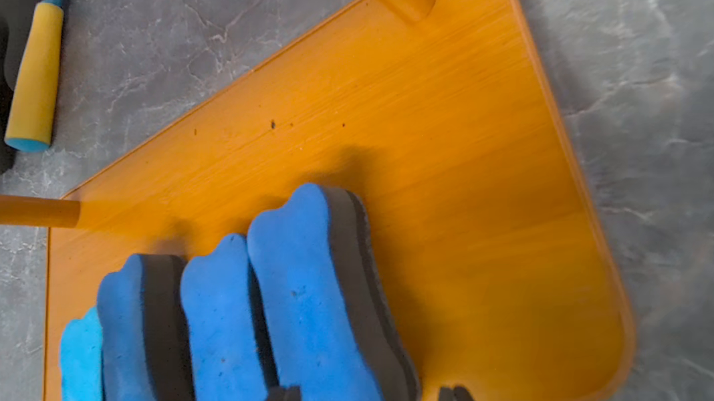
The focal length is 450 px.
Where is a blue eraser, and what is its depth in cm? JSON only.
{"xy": [340, 353], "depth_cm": 12.2}
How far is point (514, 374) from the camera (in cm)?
12.5
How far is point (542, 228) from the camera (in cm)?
12.6
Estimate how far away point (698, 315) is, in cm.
10.8
